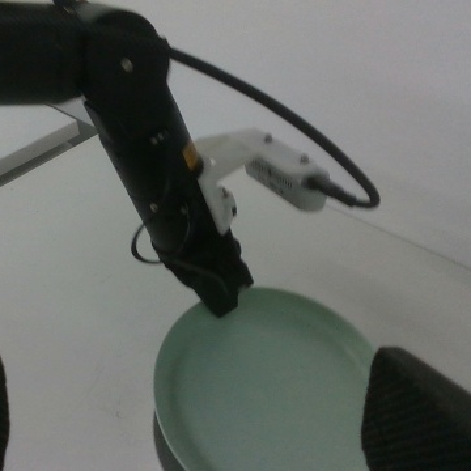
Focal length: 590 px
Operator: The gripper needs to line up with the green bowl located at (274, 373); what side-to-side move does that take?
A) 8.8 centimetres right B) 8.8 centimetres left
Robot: A
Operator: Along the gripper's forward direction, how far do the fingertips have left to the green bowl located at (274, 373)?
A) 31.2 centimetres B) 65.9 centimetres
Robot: A
